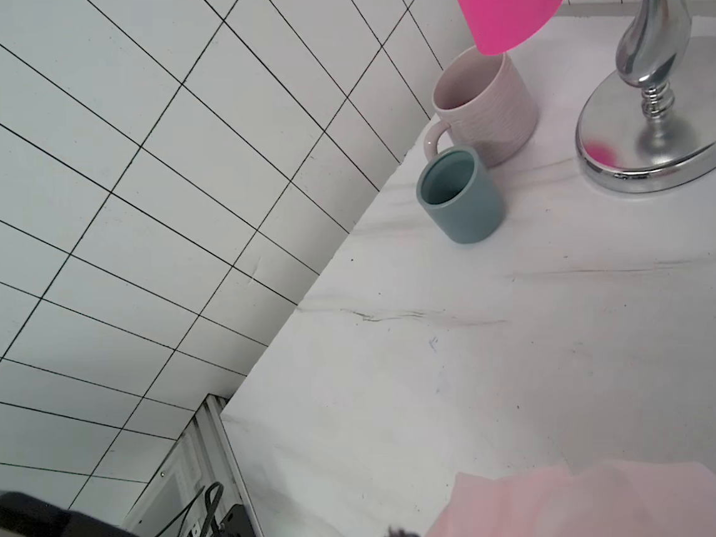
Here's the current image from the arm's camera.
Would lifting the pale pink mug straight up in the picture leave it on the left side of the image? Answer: no
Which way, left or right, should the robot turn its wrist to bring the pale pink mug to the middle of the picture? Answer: right
